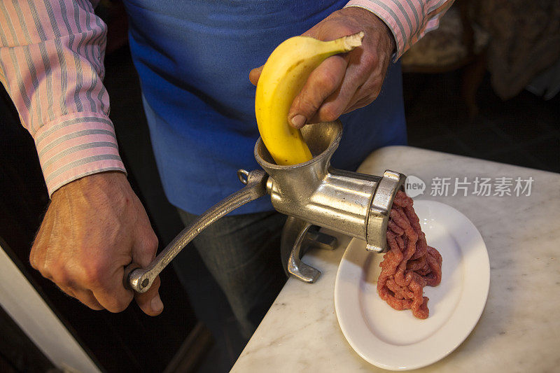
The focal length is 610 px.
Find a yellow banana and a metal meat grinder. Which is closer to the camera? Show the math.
Yellow banana: at (287, 88), depth ≈ 63.6 cm
Metal meat grinder: at (299, 205), depth ≈ 70.3 cm
Comparison: 63.6 < 70.3
Closer to the camera: yellow banana
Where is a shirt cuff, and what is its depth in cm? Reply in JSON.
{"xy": [77, 148], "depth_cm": 69.7}
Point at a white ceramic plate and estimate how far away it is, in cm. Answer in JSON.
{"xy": [444, 302], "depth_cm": 71.7}
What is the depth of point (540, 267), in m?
0.739
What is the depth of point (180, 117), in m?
0.897
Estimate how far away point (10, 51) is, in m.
0.701
